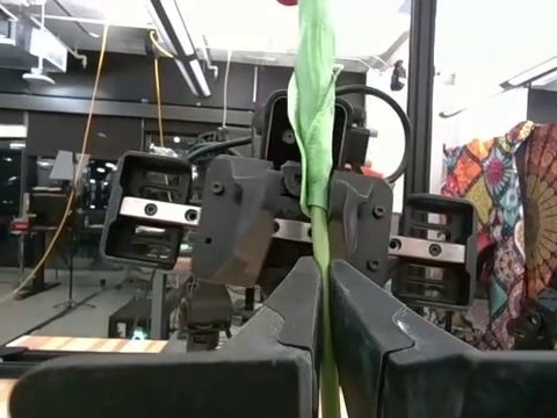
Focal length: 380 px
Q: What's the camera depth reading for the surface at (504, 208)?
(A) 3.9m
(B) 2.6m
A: B
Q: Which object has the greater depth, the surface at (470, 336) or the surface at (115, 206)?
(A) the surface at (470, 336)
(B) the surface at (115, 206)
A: A
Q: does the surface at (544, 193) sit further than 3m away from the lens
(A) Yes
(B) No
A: B
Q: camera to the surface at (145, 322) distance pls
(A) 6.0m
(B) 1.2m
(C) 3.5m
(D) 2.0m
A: D
